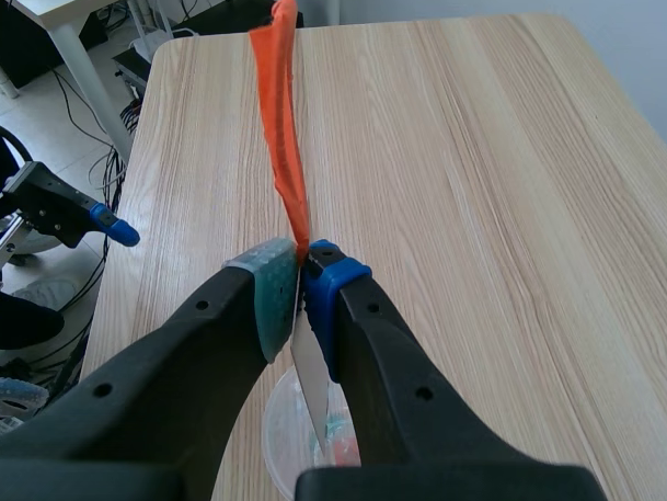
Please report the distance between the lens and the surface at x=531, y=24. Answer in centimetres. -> The surface at x=531, y=24 sits 60.7cm from the camera.
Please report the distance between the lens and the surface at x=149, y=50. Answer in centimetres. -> The surface at x=149, y=50 sits 98.2cm from the camera.
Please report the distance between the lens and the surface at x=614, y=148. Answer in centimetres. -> The surface at x=614, y=148 sits 47.1cm from the camera.
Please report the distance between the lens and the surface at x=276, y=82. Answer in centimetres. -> The surface at x=276, y=82 sits 10.6cm from the camera.
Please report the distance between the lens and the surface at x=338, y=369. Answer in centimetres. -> The surface at x=338, y=369 sits 10.6cm from the camera.
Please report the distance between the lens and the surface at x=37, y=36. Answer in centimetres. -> The surface at x=37, y=36 sits 163.6cm from the camera.
